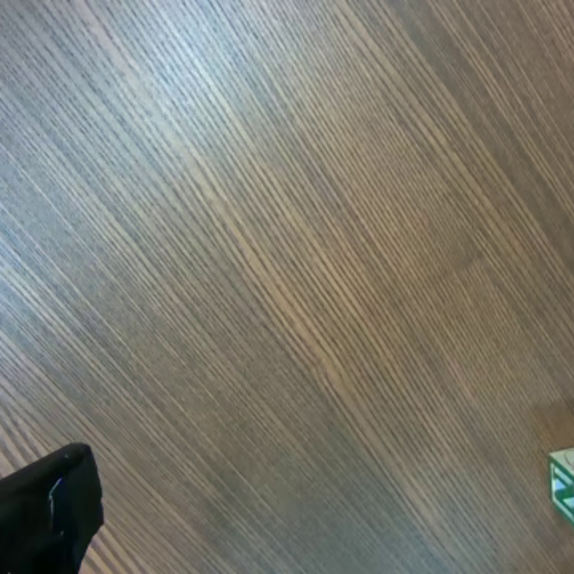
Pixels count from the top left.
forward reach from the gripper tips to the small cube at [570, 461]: 128 mm
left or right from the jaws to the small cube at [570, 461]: right
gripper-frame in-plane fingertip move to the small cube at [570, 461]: right 111 mm / down 124 mm
